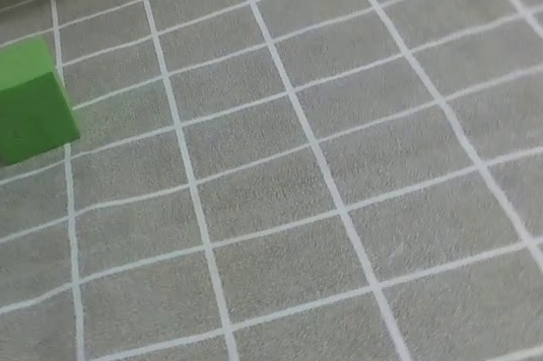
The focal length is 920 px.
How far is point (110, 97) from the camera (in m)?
0.422
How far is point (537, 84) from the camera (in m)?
0.344
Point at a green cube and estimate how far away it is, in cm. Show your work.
Position in the image: (18, 97)
Endpoints: (1, 49), (39, 153)
Span in pixels = sqrt((39 - 1)**2 + (153 - 49)**2) = 111 px
True span ~ 4.8 cm
Depth = focal length * true span / span in pixels = 920 * 4.8 / 111 = 39.8 cm
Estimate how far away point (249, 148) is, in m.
0.367
